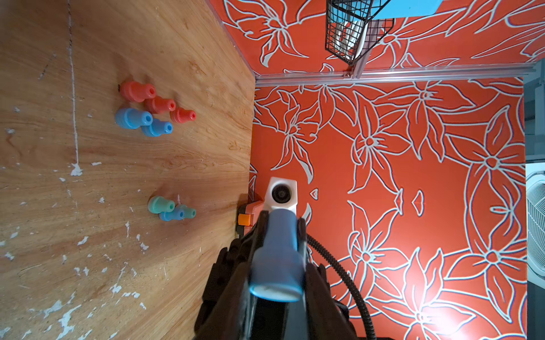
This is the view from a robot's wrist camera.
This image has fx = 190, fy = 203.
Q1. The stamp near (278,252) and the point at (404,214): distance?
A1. About 73.8 centimetres.

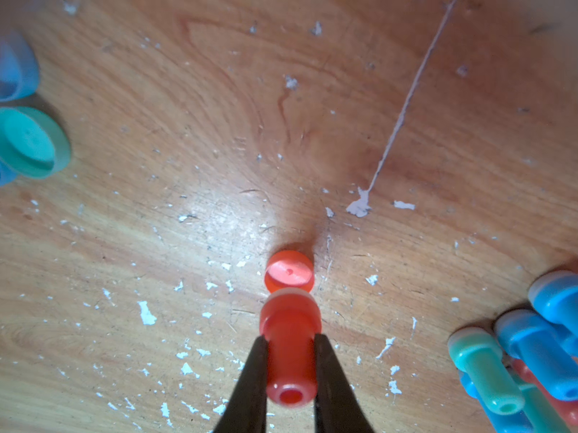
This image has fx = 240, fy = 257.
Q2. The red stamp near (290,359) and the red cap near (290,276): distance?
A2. About 4.7 centimetres.

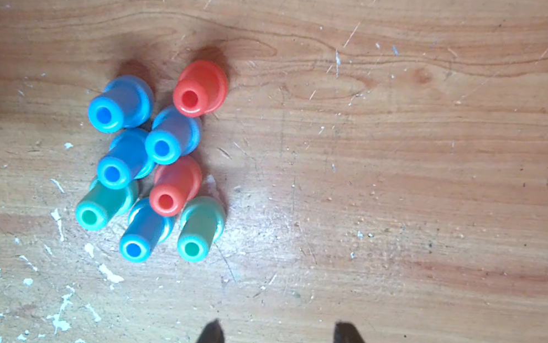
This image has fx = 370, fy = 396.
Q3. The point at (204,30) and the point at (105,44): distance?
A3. About 5.5 centimetres.

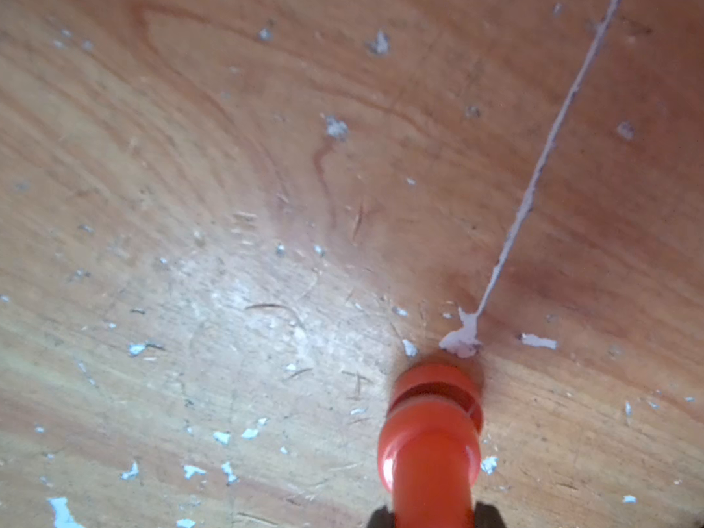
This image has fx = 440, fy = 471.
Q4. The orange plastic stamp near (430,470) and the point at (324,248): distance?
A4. About 5.3 centimetres.

